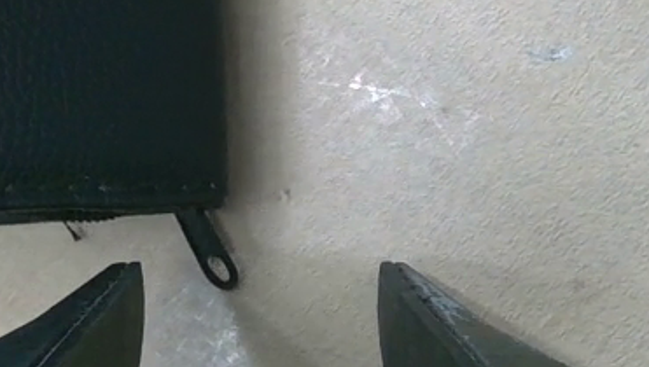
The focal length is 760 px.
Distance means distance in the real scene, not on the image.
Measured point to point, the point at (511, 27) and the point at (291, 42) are 5 cm apart.
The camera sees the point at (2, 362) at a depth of 9 cm.
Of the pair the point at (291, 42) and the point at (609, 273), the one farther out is the point at (291, 42).
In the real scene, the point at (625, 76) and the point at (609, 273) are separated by 4 cm, point to point.
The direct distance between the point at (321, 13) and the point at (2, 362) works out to 10 cm.
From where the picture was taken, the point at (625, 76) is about 14 cm away.
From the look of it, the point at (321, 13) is 17 cm from the camera.
